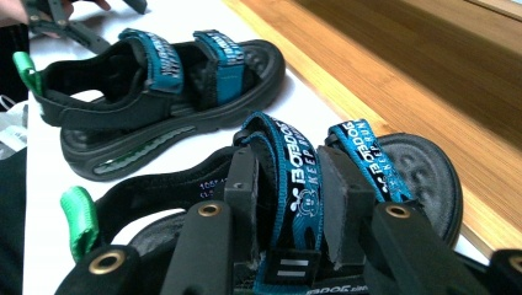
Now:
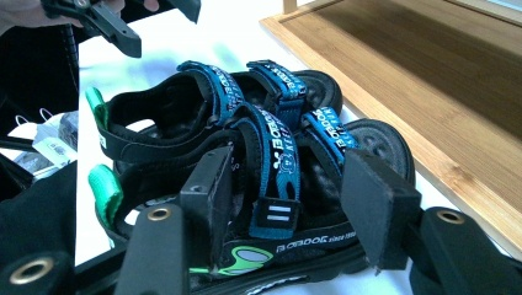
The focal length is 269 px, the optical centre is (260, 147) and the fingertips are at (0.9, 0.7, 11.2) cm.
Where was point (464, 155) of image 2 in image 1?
[395, 114]
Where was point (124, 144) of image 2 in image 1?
[61, 109]
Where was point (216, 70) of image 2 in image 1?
[151, 36]
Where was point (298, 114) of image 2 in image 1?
[242, 81]
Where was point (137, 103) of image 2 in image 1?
[79, 73]
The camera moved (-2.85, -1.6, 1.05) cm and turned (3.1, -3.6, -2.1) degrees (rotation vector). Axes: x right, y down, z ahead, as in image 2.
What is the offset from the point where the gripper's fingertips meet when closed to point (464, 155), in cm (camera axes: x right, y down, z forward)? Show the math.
In image 1: (395, 114)
Lens distortion: small
With the camera's turn undone = (395, 114) rotated by (-3.1, 3.6, 2.1) degrees = (417, 133)
Parallax in x = 417 - 464 = -47 px
Pixels from centre = 417 - 260 = 157 px
Depth = (focal length * move right - pixels from centre * move ahead) / parallax = (269 * (-2.85) - 157 * 1.05) / (-47) = (-766.65 - 164.85) / (-47) = -931.5 / (-47) = 19.8 cm
Right of the camera: about 15.2 cm
Down from the camera: about 0.6 cm
Offset = (right, down, depth) - fingertips = (15.2, 0.6, 19.8) - (0.9, 0.7, 11.2) = (14.3, -0.1, 8.6) cm
Between the fingers? no
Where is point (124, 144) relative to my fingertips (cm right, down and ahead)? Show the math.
In image 1: (61, 109)
Lens distortion: small
With the camera's turn undone = (61, 109) rotated by (-3.1, 3.6, 2.1) degrees = (88, 118)
Parallax in x = 88 - 124 = -36 px
Pixels from centre = 88 - 260 = -172 px
Depth = (focal length * move right - pixels from centre * move ahead) / parallax = (269 * (-2.85) - (-172) * 1.05) / (-36) = (-766.65 - (-180.6)) / (-36) = -586.05 / (-36) = 16.3 cm
Right of the camera = (x - centre x) * depth / focal length = (124 - 260) * 16.3 / 269 = -8.2 cm
Down from the camera = (y - centre y) * depth / focal length = (144 - 147) * 16.3 / 269 = -0.2 cm
Offset = (right, down, depth) - fingertips = (-8.2, -0.2, 16.3) - (0.9, 0.7, 11.2) = (-9.1, -0.9, 5.1) cm
Between the fingers? no
